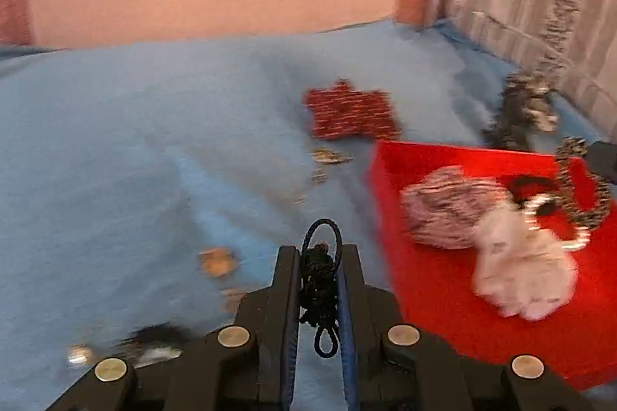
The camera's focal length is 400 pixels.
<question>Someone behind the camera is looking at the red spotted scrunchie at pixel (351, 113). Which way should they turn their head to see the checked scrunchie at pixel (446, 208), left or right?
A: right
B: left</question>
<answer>A</answer>
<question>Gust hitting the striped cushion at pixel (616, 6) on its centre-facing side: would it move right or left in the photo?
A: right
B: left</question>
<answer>A</answer>
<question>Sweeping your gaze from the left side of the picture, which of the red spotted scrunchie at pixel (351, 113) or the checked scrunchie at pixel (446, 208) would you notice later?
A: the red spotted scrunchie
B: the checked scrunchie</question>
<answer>B</answer>
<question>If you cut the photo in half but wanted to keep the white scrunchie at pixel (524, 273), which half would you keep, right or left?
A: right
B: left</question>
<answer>A</answer>
